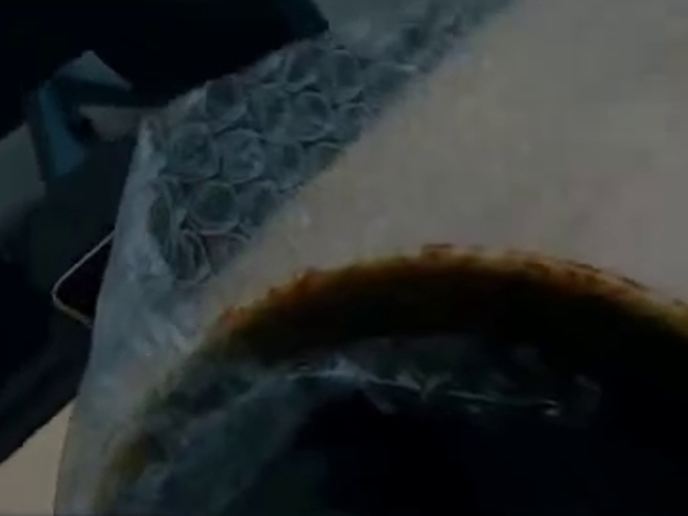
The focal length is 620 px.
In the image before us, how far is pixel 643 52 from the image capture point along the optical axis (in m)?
0.232

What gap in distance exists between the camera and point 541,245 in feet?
0.680

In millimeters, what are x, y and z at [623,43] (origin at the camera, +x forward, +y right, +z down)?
(234, 104, -80)

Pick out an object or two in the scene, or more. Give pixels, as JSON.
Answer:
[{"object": "mug", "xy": [559, 406]}]

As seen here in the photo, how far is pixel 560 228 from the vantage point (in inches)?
8.20

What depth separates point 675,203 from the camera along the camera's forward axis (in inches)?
8.19

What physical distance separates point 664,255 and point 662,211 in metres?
0.016

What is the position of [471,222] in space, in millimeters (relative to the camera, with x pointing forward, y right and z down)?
(212, 43, -12)

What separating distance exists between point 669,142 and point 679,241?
1.48 inches

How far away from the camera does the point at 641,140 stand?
0.715 feet

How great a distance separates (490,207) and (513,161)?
20 millimetres

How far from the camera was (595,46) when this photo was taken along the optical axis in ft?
0.768

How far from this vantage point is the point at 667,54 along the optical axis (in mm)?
230

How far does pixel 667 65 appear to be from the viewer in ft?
0.750

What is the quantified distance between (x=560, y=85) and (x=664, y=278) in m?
0.079
